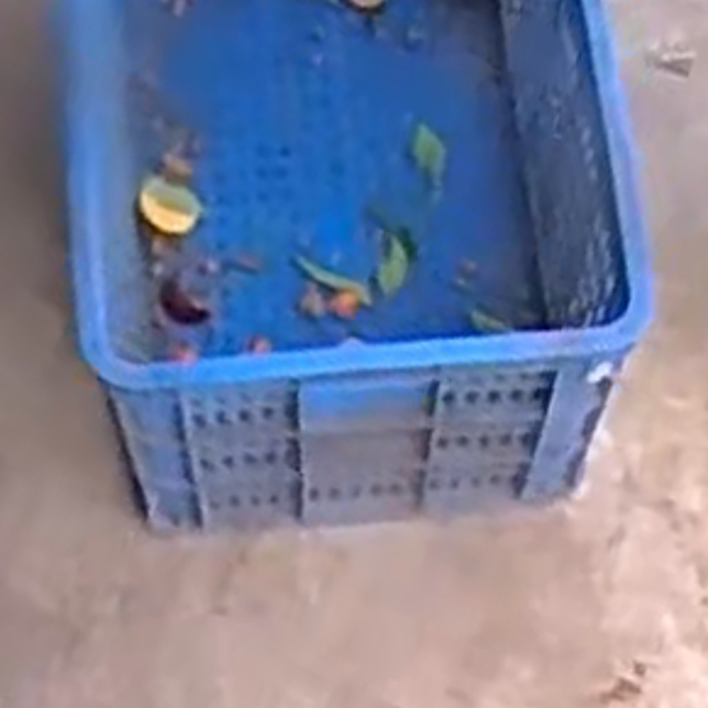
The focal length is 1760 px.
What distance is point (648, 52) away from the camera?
5.288ft

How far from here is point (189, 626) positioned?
4.515ft

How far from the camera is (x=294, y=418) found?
1221 mm

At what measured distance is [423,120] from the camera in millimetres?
1579

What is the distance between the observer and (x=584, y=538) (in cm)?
140.3

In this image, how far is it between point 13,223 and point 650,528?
0.60 meters

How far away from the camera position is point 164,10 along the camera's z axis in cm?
161.4

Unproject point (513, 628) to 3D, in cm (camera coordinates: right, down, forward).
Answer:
(12.5, 21.5, 137.3)

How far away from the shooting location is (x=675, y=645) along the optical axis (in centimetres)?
137.2

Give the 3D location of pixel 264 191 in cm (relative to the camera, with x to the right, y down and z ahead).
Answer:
(-7.7, -14.0, 153.9)

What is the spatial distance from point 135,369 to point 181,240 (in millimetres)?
376

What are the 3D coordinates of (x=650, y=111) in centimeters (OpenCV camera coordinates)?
(26.8, -21.9, 160.8)

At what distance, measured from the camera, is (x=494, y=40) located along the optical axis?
1.60 metres

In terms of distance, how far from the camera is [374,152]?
156.8 centimetres
